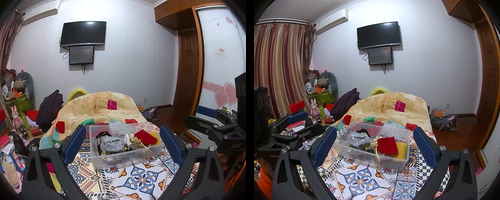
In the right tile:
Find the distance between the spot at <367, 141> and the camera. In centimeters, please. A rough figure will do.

approximately 31 cm

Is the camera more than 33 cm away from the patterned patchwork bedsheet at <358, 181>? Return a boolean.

false

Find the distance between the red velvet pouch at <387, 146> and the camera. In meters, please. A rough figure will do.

approximately 0.27 m

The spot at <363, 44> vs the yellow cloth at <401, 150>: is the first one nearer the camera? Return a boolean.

false

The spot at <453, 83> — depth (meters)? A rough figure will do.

approximately 1.21 m

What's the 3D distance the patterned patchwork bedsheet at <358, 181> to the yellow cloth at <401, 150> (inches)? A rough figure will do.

approximately 7 in

